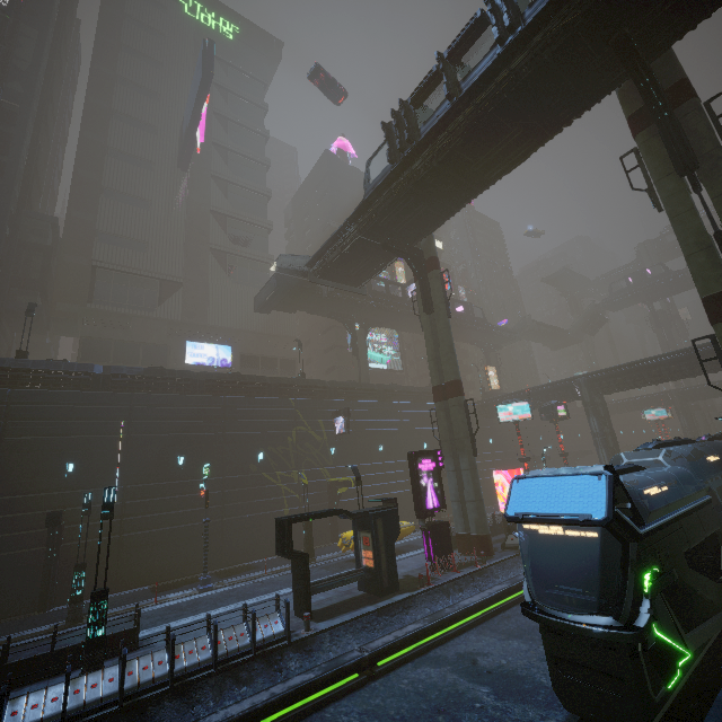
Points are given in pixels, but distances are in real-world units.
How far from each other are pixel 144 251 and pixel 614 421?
82560 millimetres

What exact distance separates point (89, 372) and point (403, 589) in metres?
23.2

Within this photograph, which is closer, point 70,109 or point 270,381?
point 270,381

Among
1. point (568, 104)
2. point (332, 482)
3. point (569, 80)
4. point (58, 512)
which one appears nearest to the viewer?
point (569, 80)

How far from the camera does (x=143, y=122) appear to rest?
47.6 m

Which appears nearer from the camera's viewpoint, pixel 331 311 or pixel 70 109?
pixel 331 311

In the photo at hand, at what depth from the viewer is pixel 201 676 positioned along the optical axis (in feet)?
35.0

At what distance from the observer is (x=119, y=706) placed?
9492mm

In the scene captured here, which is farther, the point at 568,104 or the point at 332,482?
the point at 332,482

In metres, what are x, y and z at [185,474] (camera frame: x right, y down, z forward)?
(-12.15, 7.85, 25.00)

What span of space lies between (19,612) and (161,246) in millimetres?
37475

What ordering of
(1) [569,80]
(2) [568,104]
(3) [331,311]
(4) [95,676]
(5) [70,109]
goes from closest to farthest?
(4) [95,676] < (1) [569,80] < (2) [568,104] < (3) [331,311] < (5) [70,109]

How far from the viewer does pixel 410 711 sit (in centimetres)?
988

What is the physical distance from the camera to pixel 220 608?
53.9ft

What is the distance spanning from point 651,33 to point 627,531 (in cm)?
1820

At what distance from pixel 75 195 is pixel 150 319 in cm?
1819

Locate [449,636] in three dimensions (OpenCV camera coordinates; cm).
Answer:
(335, 1043, 1365)

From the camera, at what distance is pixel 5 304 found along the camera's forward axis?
35969mm

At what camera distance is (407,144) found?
19688mm

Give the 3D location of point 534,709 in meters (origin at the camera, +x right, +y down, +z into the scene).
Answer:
(4.54, 9.12, 9.46)

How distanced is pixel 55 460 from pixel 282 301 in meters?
22.9

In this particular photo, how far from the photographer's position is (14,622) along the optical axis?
1764 centimetres

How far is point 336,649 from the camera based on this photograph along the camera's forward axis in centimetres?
1274
